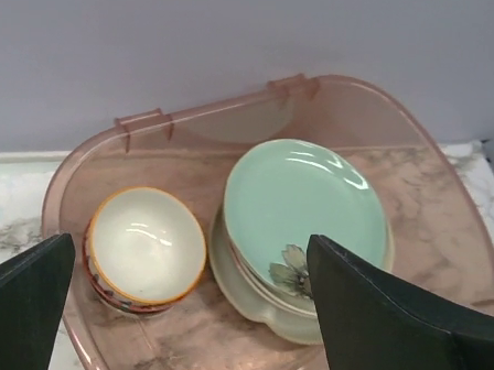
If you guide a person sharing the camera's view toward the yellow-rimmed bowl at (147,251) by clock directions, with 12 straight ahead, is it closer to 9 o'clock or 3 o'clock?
9 o'clock
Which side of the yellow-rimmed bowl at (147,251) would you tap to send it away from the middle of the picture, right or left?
right
